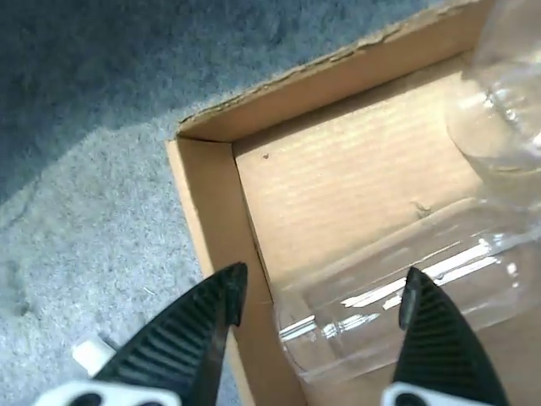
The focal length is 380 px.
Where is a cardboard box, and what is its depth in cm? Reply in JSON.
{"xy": [324, 160], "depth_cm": 16.7}
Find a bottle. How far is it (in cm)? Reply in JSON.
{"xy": [478, 247], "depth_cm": 15.0}
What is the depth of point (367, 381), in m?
0.171
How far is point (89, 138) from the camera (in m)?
0.214
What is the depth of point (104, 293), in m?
0.222
